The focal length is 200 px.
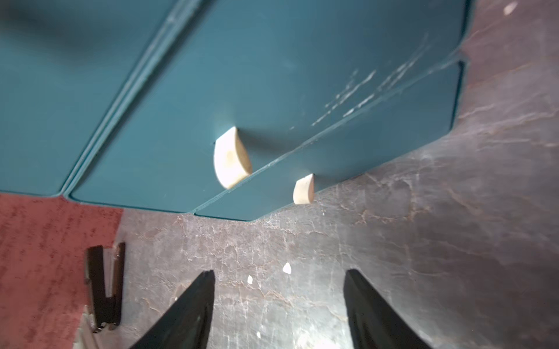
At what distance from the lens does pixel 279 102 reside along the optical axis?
0.255 feet

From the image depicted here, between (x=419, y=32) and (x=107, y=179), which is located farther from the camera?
(x=107, y=179)

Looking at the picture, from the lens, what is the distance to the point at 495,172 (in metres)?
0.115

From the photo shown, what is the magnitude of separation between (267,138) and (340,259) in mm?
114

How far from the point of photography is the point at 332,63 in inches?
2.65

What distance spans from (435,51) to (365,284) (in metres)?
0.087

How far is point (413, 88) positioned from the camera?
85 mm

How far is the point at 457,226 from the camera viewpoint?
0.119 m

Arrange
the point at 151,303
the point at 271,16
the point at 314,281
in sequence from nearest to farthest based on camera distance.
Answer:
the point at 271,16
the point at 314,281
the point at 151,303

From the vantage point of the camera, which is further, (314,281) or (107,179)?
(314,281)

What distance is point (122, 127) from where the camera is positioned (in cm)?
7.3

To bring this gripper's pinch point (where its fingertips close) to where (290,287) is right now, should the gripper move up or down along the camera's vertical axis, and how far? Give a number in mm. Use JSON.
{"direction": "down", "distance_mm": 46}

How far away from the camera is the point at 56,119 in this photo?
65 mm

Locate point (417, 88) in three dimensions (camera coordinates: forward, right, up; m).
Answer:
(0.086, 0.062, 0.034)

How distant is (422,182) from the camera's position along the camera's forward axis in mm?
136

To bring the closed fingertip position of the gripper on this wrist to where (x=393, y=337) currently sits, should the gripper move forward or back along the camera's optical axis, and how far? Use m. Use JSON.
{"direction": "back", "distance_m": 0.037}

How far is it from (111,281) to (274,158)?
0.495m

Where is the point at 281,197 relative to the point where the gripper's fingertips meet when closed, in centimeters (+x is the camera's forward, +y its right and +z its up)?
(7.6, 0.5, 3.0)

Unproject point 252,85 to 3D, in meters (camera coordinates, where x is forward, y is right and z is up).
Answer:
(0.069, -0.008, 0.028)

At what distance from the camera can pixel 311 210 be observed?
18.2 cm

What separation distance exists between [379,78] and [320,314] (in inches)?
6.29

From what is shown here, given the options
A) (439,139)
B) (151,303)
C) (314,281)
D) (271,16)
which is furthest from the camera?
(151,303)

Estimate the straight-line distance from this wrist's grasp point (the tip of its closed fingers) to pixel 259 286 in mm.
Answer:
117

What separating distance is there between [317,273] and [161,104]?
6.21 inches

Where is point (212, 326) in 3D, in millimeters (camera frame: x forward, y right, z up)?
(220, -72, -163)

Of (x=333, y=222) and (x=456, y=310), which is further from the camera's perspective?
(x=333, y=222)

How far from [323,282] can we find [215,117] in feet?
0.480
